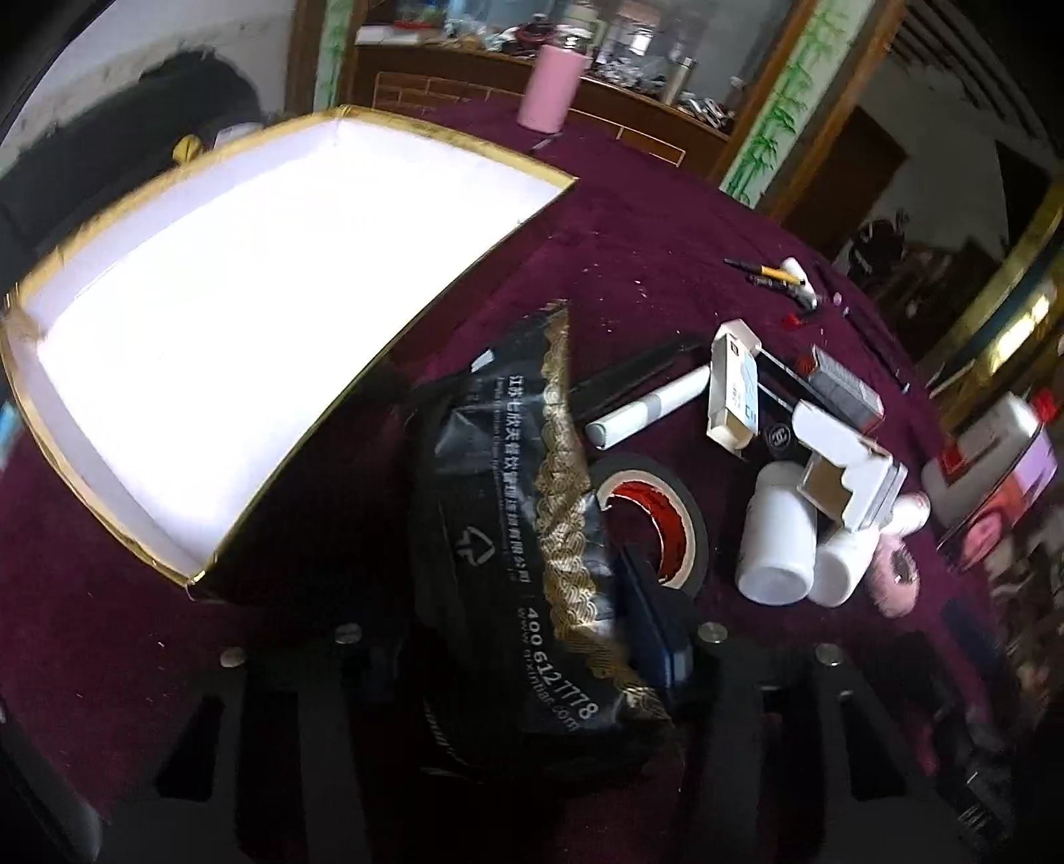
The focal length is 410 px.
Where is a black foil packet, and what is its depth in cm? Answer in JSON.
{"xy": [533, 685], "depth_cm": 7.7}
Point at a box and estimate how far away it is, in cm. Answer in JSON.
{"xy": [733, 370], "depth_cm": 19.9}
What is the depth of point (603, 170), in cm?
41.3
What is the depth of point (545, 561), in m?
0.09
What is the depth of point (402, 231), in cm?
21.3
